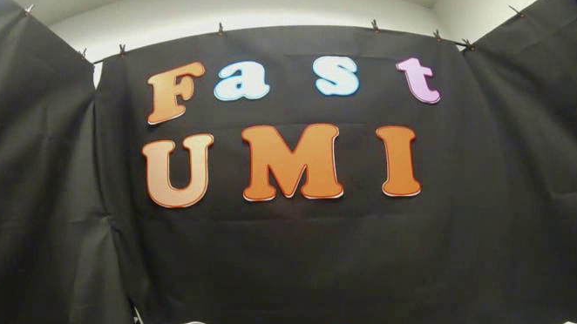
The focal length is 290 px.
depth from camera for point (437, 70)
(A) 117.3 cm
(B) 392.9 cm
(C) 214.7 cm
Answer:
A
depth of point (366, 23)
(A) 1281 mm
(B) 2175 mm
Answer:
A
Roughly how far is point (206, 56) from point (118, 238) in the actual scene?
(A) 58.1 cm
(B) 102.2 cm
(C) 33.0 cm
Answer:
B
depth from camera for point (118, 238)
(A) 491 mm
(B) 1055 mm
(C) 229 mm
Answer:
B
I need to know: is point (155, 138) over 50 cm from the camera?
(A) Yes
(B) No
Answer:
A
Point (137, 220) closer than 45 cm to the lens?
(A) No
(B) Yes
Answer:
A
